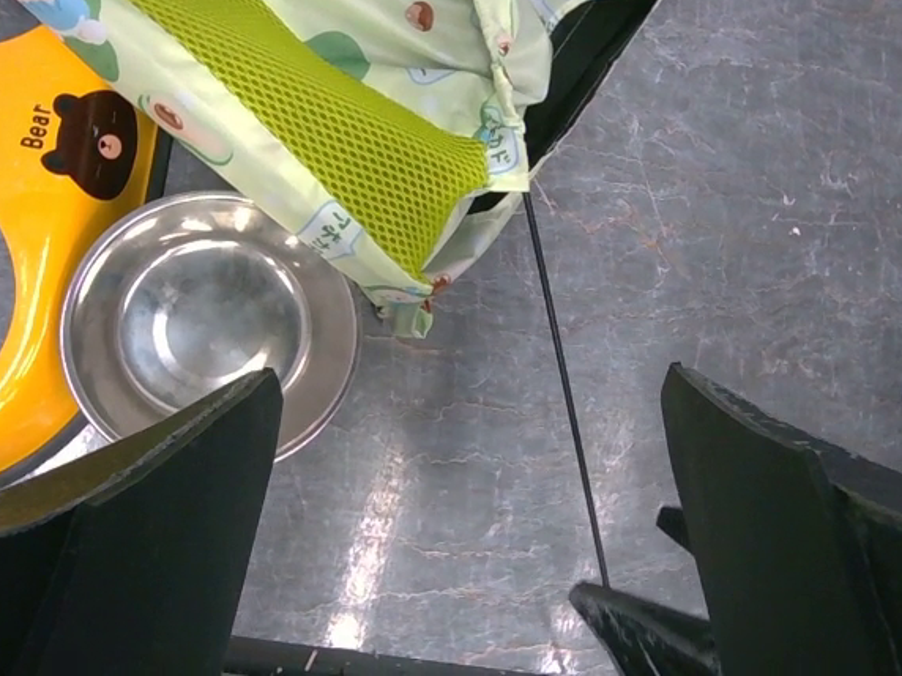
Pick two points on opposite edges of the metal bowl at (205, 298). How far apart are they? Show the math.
True size ≈ 13.6 cm
Opposite edges: (66, 303), (357, 338)
Apparent size = √((357 - 66)² + (338 - 303)²) = 293 px
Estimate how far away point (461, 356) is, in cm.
42.3
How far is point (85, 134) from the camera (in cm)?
30.7
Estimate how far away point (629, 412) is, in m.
0.468
